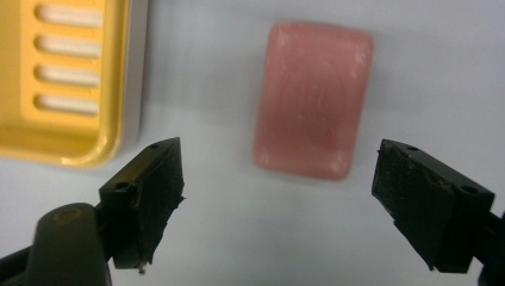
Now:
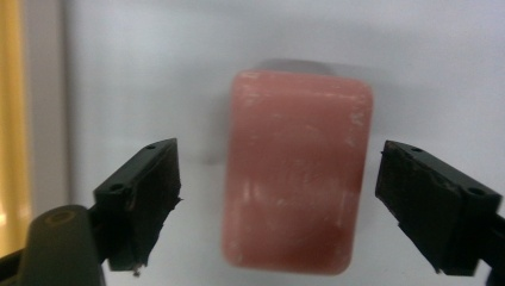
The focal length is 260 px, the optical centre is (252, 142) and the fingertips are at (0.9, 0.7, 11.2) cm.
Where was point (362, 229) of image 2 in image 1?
[360, 153]
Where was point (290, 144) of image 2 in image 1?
[309, 73]
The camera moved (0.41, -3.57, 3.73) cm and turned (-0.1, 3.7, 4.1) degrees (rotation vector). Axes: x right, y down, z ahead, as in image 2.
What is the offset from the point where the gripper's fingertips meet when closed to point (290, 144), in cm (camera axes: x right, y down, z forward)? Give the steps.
Match in image 1: (309, 73)
Lens distortion: small
Corrected for the turn = (309, 73) rotated by (0.1, -3.7, -4.1) degrees = (287, 70)
Disparity in y = 70 − 144 = -74 px
Pixels from centre = 70 − 142 = -72 px
Depth = (focal length × move down − pixels from centre × move ahead) / disparity = (260 × (-3.57) − (-72) × 3.73) / (-74) = (-928.2 − (-268.56)) / (-74) = -659.64 / (-74) = 8.9 cm
Right of the camera = (x − centre x) × depth / focal length = (290 − 252) × 8.9 / 260 = 1.3 cm
Down from the camera = (y − centre y) × depth / focal length = (144 − 142) × 8.9 / 260 = 0.1 cm
Offset = (right, down, depth) − fingertips = (1.3, 0.1, 8.9) − (0.9, 0.7, 11.2) = (0.4, -0.6, -2.3) cm
Would the fingertips close on that exact spot? maybe
